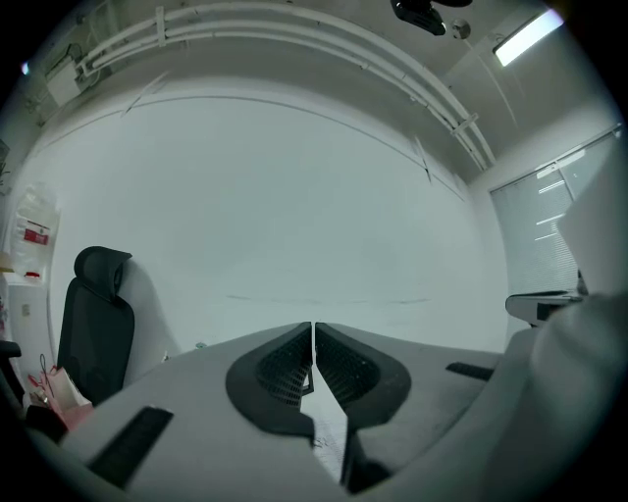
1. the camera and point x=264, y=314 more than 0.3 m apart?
Yep
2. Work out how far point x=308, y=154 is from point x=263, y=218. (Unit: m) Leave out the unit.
0.412
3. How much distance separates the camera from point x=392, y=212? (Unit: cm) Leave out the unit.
74.8
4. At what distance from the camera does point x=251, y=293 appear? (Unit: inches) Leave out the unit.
18.3
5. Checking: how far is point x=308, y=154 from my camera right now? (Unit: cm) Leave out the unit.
65.7
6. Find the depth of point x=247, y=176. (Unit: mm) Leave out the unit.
541
